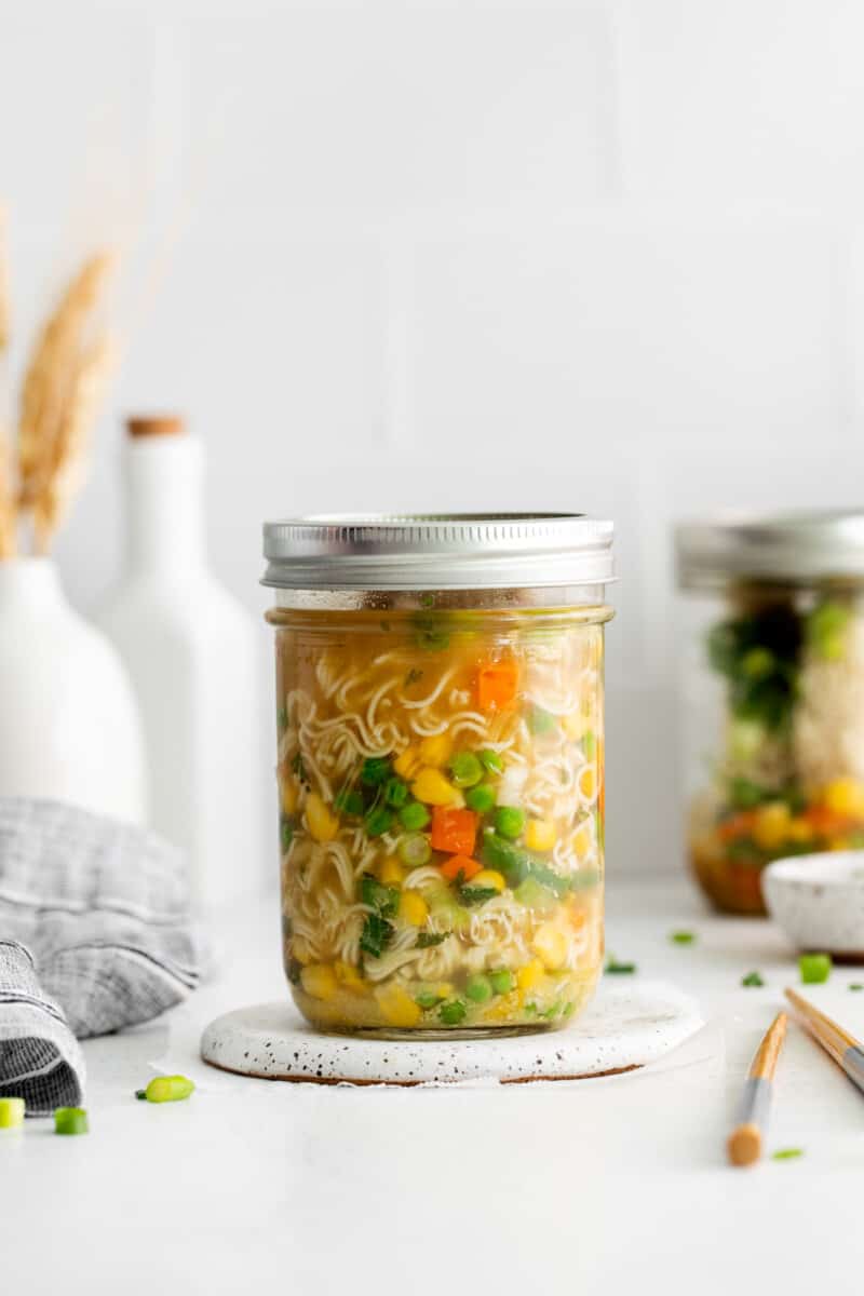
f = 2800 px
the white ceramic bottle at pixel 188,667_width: 5 centimetres
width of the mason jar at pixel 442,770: 8 centimetres
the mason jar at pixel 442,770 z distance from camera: 70 centimetres
